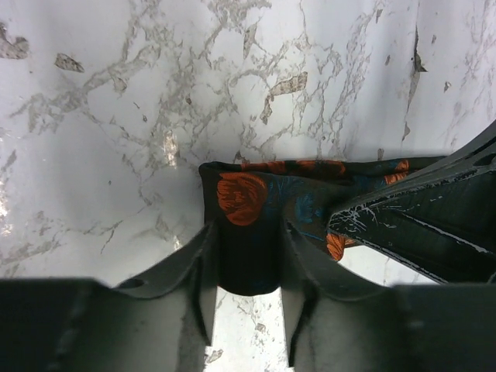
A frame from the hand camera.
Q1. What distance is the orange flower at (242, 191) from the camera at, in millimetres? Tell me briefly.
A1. The depth is 133 mm.

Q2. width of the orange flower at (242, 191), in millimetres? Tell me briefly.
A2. Approximately 21 mm.

